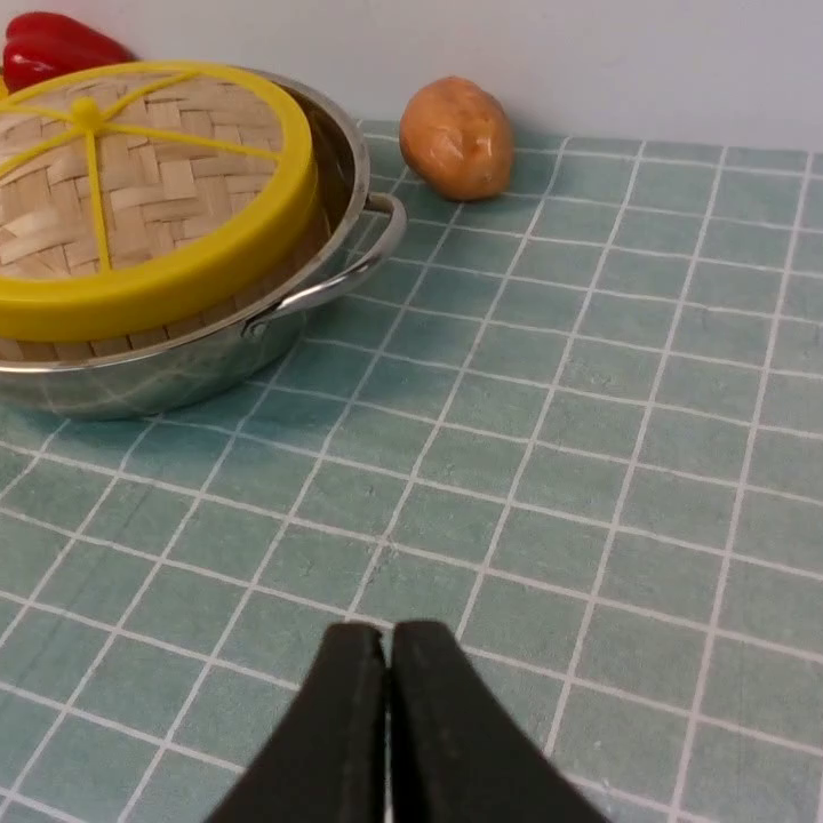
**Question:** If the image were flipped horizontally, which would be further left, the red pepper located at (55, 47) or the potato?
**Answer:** the potato

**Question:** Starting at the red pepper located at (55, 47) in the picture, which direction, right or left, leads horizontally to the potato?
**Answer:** right

